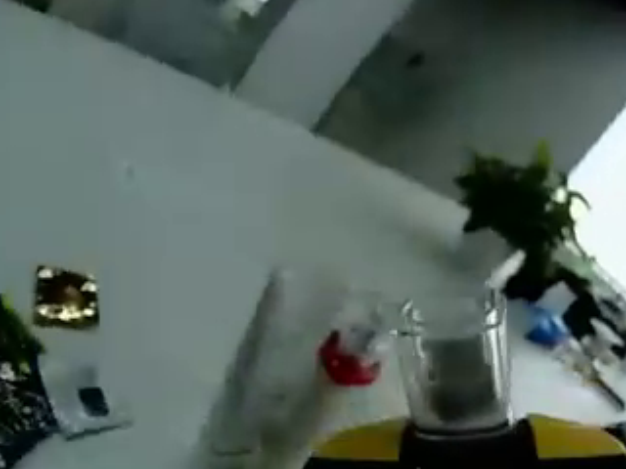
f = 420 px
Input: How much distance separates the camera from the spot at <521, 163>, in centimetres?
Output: 230.8 centimetres
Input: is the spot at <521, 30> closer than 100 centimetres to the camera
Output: No
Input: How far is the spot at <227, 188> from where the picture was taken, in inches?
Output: 25.5 inches
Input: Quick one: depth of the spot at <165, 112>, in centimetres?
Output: 74.6 centimetres
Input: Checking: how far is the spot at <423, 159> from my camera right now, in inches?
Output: 111.9 inches
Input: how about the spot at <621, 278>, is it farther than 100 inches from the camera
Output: No
